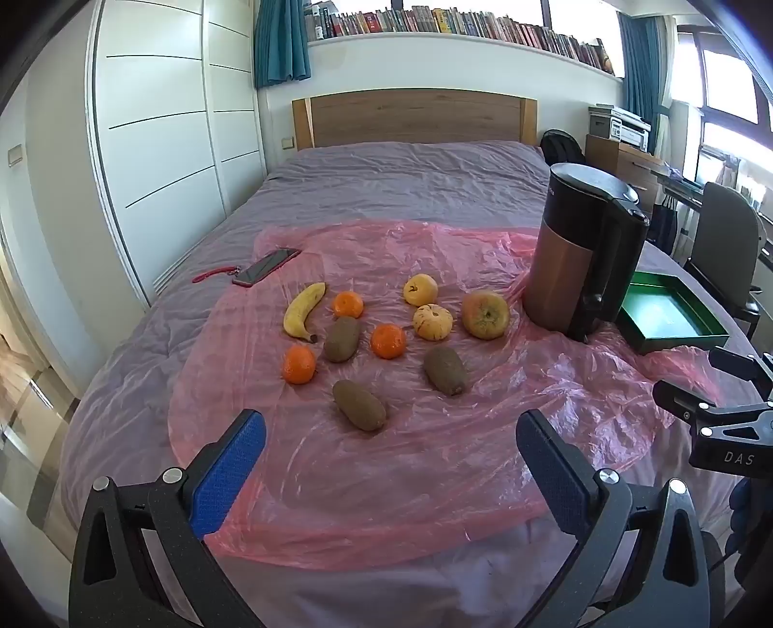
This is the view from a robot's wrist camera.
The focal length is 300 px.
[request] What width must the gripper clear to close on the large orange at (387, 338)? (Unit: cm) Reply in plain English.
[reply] Edge to edge, the large orange at (387, 338) spans 4.3 cm.
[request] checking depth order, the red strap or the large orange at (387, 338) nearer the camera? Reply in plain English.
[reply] Of the red strap and the large orange at (387, 338), nearest the camera position is the large orange.
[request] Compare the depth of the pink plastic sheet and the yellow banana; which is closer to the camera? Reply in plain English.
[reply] In the comparison between the pink plastic sheet and the yellow banana, the closer to the camera is the pink plastic sheet.
